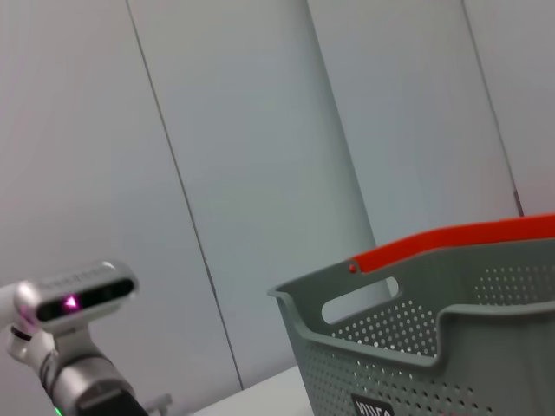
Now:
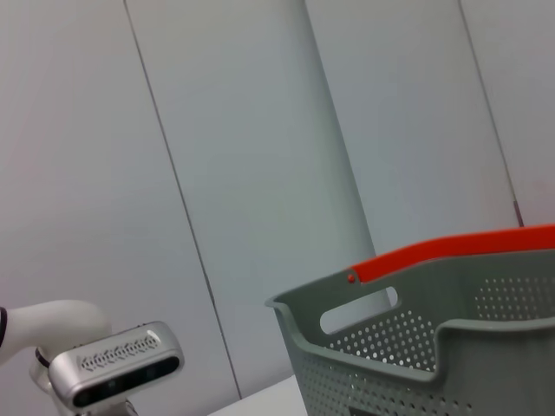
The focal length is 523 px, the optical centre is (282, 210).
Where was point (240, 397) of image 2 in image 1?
[242, 388]
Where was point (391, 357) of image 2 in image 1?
[392, 346]
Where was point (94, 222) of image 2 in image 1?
[96, 214]
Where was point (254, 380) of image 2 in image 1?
[256, 371]
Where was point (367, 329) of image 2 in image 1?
[368, 319]
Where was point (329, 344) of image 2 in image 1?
[331, 333]
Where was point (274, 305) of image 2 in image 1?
[276, 294]
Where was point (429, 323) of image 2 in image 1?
[430, 313]
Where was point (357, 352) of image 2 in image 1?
[359, 341]
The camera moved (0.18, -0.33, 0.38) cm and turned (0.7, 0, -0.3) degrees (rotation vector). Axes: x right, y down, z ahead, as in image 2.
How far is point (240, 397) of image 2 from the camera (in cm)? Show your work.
Match in image 1: (242, 388)
Lens distortion: small
Without the rotation = (242, 388) rotated by (-0.7, 0, 0.3) degrees = (241, 395)
Shift in y = 395 − 397 = -2 px, too small to triangulate
Estimated depth ≈ 89.1 cm
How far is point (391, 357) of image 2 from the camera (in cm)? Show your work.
Match in image 1: (392, 346)
Lens distortion: small
Without the rotation = (392, 346) rotated by (-0.7, 0, 0.3) degrees = (392, 353)
Shift in y = 353 − 357 = -4 px, too small to triangulate
Estimated depth ≈ 63.6 cm
